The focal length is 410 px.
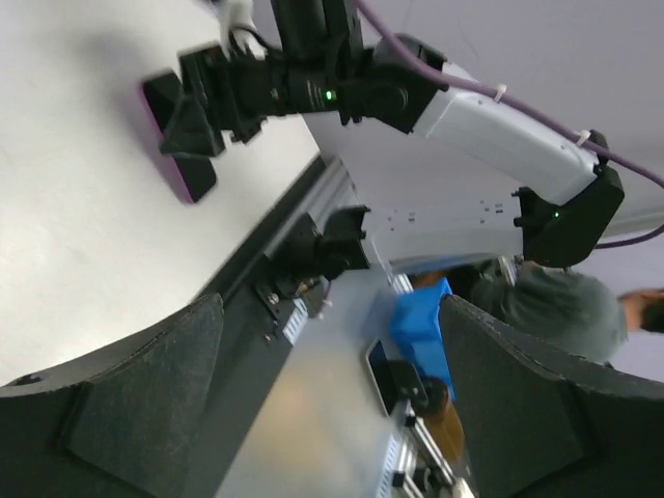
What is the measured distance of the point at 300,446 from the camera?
0.578 meters

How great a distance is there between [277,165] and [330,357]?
32.9 cm

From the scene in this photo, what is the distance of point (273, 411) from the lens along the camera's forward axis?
0.546 meters

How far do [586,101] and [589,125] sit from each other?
42 millimetres

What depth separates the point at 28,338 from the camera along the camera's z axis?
0.328 metres

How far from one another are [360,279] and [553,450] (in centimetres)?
75.2

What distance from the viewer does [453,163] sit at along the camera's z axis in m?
0.776

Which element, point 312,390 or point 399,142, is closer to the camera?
point 312,390

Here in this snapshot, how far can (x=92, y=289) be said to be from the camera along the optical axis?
0.379 metres

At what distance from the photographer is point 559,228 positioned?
414mm

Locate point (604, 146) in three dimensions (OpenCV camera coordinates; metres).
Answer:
(0.259, -0.104, 0.386)

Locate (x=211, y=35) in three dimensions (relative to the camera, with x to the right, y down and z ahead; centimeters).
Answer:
(-17.8, -31.7, 58.3)

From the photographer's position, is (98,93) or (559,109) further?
(559,109)

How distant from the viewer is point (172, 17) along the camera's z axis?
0.526 meters

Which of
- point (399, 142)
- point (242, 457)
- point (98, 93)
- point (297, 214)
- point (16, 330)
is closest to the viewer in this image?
point (16, 330)

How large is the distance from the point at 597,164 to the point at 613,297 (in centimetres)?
149.7

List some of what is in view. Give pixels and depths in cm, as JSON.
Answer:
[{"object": "phone", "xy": [187, 178], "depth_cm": 48.8}]

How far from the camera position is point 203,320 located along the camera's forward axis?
0.416 ft
